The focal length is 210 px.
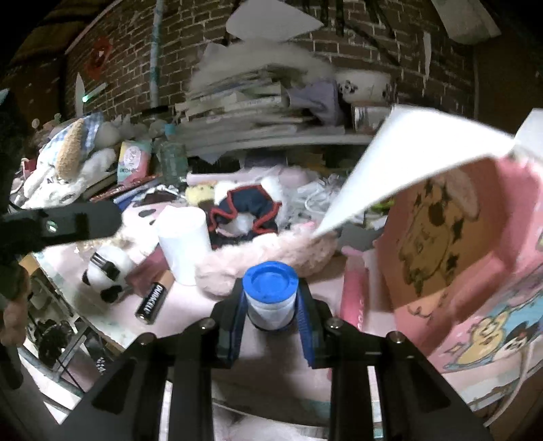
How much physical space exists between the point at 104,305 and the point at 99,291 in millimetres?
16

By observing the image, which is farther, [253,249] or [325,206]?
[325,206]

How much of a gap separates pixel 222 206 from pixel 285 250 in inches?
2.71

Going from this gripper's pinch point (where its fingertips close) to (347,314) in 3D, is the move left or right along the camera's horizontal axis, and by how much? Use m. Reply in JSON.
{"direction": "right", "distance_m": 0.046}

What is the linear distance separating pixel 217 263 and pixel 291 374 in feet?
0.270

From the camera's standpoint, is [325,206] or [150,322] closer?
[150,322]

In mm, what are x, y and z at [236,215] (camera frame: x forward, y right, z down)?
(165, -28, -11)

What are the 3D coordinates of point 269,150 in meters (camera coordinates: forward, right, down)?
(0.373, -0.004, -0.151)

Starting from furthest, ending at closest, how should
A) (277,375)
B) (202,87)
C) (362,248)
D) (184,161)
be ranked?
1. (202,87)
2. (184,161)
3. (362,248)
4. (277,375)

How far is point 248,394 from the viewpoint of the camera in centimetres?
8.8

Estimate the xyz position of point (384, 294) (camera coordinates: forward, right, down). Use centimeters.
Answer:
(14.4, 9.1, 5.2)

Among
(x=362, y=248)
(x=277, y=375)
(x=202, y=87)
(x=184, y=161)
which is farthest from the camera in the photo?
(x=202, y=87)

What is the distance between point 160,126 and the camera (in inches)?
18.37

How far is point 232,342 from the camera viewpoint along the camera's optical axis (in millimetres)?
70

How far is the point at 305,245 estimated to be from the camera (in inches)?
5.49

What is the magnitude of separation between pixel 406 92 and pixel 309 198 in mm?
548

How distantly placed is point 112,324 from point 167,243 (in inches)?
3.37

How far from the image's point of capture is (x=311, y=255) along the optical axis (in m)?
0.140

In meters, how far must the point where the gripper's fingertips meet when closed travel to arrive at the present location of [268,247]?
0.027

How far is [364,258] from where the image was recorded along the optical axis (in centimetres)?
18.2

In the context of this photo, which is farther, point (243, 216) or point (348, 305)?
point (243, 216)

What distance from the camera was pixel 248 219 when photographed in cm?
16.5

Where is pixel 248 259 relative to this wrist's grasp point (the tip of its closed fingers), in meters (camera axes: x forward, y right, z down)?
(0.000, -0.015, -0.018)

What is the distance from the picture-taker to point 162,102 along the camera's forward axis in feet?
2.109

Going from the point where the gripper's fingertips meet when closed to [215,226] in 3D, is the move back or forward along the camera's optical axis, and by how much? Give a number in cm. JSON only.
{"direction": "forward", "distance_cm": 3.7}

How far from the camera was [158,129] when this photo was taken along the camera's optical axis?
0.460m

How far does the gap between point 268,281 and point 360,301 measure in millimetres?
64
